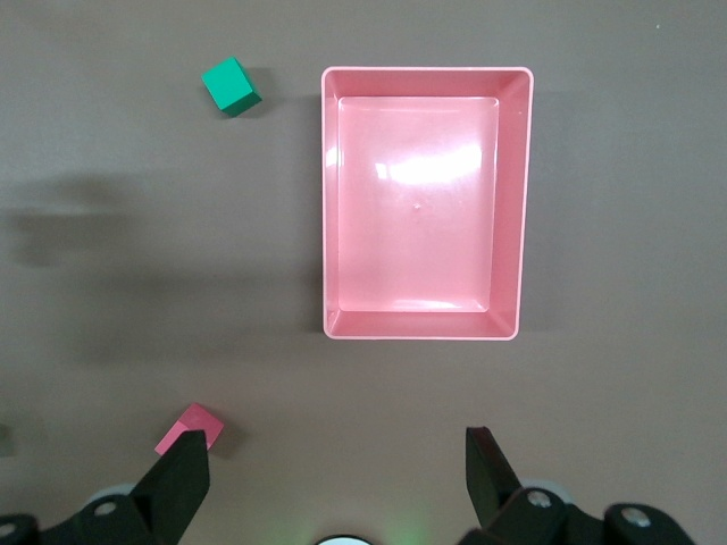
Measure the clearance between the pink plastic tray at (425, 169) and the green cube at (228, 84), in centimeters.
9 cm
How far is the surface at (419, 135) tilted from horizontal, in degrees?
0°
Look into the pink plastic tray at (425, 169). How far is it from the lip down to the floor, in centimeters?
9 cm
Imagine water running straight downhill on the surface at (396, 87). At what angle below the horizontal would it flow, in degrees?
82°
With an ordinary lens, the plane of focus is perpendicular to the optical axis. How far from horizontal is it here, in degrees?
10°
